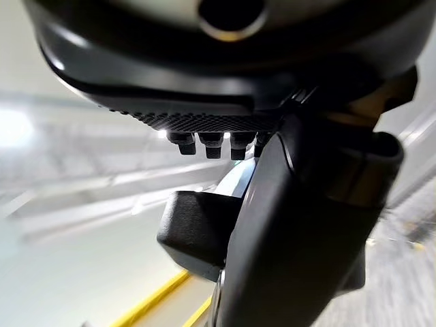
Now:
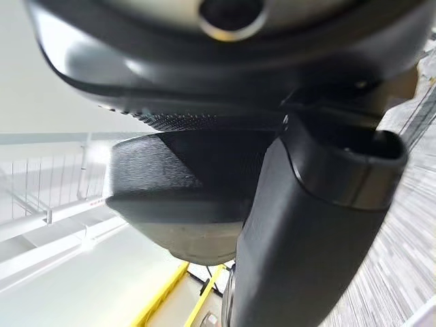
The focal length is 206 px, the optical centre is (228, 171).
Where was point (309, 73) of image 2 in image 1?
on the gripper
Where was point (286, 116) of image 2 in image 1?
on the gripper
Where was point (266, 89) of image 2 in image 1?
on the gripper
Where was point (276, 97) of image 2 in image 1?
on the gripper
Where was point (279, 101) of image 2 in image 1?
on the gripper
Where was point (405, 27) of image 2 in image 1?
on the gripper
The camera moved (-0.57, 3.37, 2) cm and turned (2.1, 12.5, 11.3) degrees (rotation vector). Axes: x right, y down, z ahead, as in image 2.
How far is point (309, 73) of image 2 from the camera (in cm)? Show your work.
In image 1: it moves with the camera, so can't triangulate
Estimated depth ≈ 4.9 cm
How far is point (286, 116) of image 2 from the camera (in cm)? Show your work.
In image 1: it moves with the camera, so can't triangulate
Estimated depth ≈ 5.9 cm
